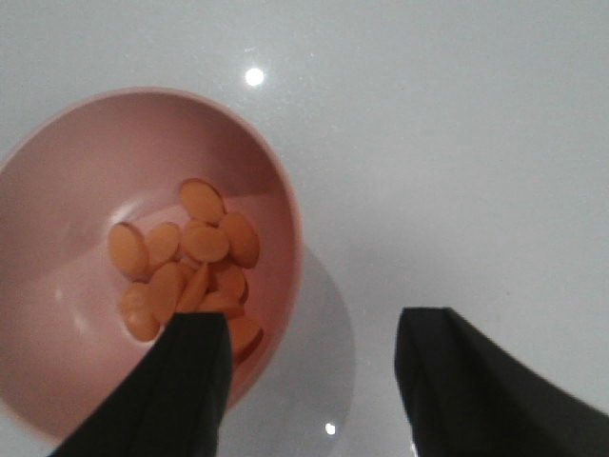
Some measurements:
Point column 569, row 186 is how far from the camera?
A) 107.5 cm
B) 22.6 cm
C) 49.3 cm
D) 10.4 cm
B)
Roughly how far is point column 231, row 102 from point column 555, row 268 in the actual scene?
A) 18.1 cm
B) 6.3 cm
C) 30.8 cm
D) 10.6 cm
A)
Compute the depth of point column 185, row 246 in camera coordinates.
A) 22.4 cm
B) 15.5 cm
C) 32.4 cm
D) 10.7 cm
A)
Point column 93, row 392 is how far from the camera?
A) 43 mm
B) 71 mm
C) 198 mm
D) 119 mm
C)
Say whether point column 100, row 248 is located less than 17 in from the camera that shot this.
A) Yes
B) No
A)
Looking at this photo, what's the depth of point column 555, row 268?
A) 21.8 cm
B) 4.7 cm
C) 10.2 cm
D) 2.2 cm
A)
